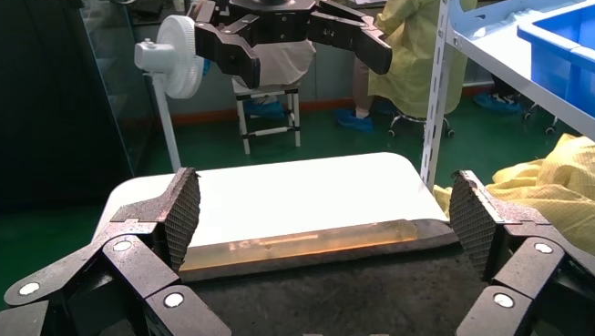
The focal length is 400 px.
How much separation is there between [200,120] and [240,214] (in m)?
2.243

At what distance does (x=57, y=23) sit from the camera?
1.497m

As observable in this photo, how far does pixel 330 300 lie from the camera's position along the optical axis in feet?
1.674

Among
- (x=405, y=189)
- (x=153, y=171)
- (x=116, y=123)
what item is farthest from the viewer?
(x=153, y=171)

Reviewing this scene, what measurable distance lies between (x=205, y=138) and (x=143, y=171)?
1.509 ft

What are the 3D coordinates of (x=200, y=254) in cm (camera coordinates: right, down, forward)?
(-14.2, 12.6, 58.7)

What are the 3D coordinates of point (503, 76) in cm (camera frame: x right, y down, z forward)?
(25.2, -11.2, 47.7)

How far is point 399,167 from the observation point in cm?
80.5

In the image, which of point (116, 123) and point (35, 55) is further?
point (116, 123)

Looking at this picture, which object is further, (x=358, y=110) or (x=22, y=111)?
(x=358, y=110)

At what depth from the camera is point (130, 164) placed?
1946 mm

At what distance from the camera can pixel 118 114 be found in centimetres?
194.5

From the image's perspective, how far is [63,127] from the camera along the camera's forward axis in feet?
5.698

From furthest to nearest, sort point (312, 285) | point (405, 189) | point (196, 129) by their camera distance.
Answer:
point (196, 129), point (405, 189), point (312, 285)

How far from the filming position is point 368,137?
2.538 metres

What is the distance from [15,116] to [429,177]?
172.4 cm

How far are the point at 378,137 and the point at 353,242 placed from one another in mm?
2033

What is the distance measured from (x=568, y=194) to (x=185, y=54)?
4.760 ft

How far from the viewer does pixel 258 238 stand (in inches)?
23.90

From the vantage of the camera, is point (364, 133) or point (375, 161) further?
point (364, 133)

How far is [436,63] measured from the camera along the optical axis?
64.2 centimetres

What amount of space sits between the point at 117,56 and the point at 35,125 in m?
0.535

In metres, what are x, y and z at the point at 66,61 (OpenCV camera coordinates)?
(-0.921, -0.427, 1.583)
